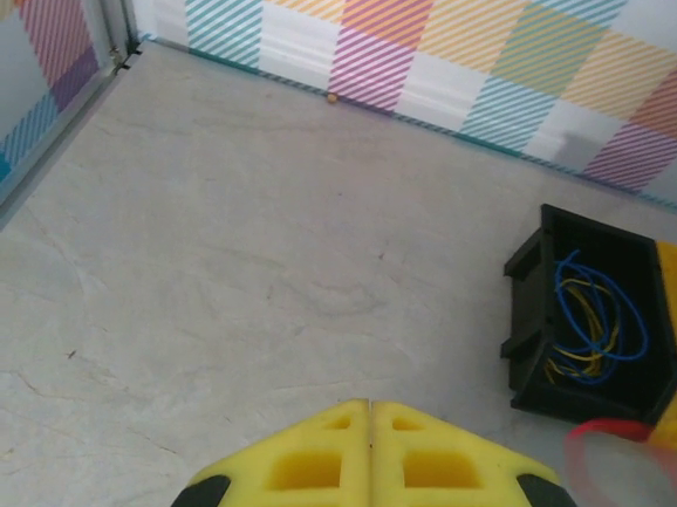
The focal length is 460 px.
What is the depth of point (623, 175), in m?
0.601
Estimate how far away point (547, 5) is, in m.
0.452
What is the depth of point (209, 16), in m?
0.520
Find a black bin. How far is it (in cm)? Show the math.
Location: (638, 391)
Edges: (589, 419), (597, 222)
Apparent size = sqrt((597 - 589)^2 + (419 - 222)^2) = 197 px
Physical size ≈ 17.7 cm
Distance = focal length * physical size / apparent size = 460 * 17.7 / 197 = 41.3 cm
